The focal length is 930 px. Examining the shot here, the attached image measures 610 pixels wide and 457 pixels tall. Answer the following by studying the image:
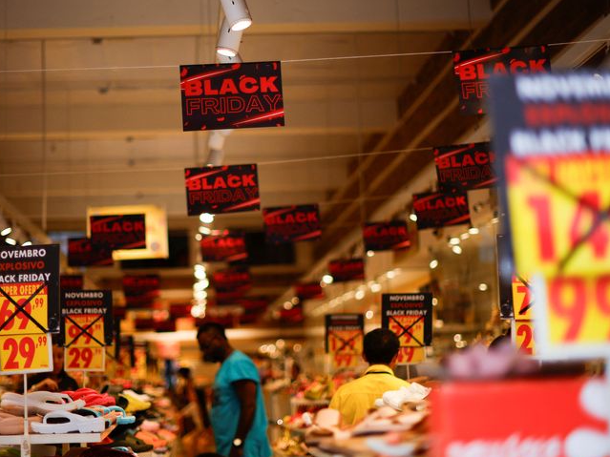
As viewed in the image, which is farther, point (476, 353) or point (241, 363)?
point (241, 363)

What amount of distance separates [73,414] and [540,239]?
3046mm

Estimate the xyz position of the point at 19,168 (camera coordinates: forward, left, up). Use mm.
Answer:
(18241, 5618, 1184)

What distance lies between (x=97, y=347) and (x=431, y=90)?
6.65 m

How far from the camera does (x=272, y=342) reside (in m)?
41.9

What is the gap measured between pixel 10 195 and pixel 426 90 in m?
9.92

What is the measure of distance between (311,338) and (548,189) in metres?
33.1

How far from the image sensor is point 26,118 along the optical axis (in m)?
14.9

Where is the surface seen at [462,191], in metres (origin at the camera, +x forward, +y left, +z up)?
(11.75, -1.98, 0.47)

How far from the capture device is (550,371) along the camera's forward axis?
8.69 feet

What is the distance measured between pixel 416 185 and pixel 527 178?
12.0m

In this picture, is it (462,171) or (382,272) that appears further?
(382,272)

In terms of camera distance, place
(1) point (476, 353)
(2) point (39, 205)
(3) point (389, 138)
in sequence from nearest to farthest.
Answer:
(1) point (476, 353)
(3) point (389, 138)
(2) point (39, 205)

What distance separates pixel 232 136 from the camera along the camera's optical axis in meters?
16.9

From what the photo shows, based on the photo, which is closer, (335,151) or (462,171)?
(462,171)

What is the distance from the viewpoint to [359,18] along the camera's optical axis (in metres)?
10.8

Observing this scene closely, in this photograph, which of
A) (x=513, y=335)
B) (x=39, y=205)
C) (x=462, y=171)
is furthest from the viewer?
(x=39, y=205)

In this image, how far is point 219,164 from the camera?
1293cm

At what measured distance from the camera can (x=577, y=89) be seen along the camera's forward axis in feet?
9.03

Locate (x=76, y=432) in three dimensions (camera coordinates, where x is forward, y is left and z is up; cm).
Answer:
(485, 120, -107)

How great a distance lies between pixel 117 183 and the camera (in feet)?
64.6

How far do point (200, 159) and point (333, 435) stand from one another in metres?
15.0

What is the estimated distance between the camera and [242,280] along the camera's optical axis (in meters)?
23.1
